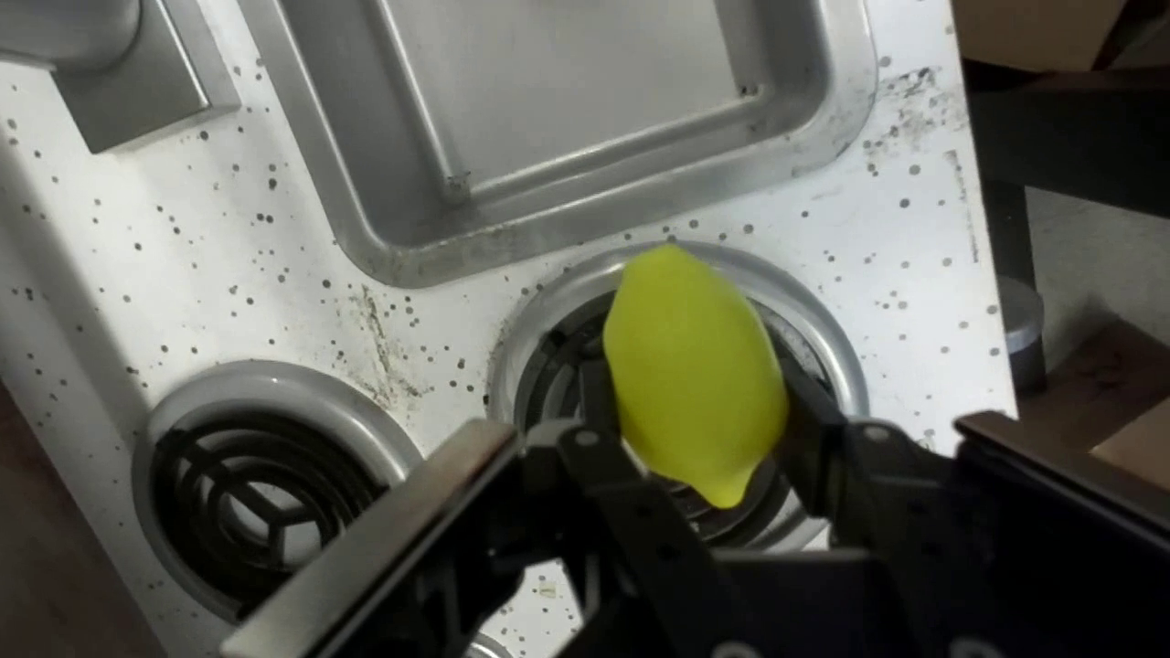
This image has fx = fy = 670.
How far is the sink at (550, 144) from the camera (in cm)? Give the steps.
Real span ≈ 18.5 cm
Endpoints: (298, 144), (849, 144)
Span in the image = 849 − 298 = 551 px
Distance = focal length × real span ÷ span in the image = 670 × 18.5 ÷ 551 = 22.5 cm
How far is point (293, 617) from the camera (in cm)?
8.3
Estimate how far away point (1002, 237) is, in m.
0.78
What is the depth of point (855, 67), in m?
0.20
